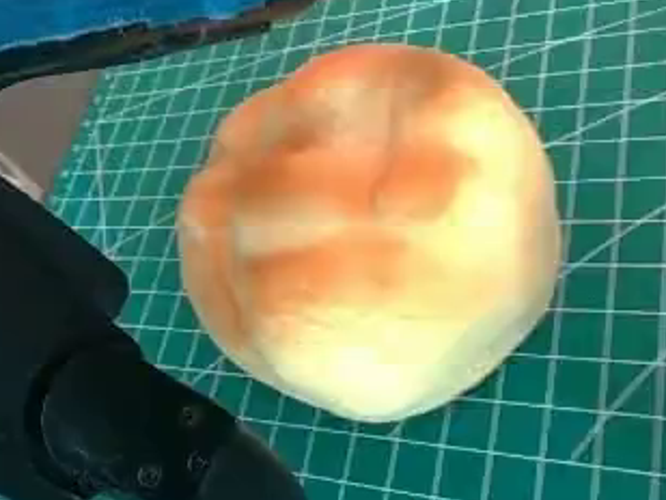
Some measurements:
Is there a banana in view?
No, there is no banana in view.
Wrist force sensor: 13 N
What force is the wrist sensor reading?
13 N
What's the depth to point (330, 210)?
147 mm
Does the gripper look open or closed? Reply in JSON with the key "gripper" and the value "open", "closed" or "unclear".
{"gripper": "open"}
Estimate depth: the bread roll seen at (371, 229).
145 mm
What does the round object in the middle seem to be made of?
It seems to be made of bread, or a soft material made to look like it.
